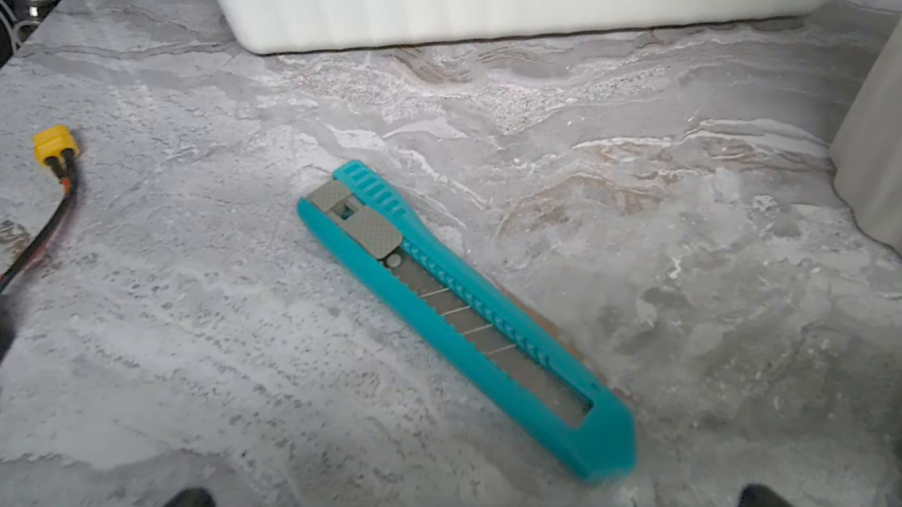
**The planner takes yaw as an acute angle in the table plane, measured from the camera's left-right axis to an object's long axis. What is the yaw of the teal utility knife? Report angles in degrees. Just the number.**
46

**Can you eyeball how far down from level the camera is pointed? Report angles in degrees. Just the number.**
52

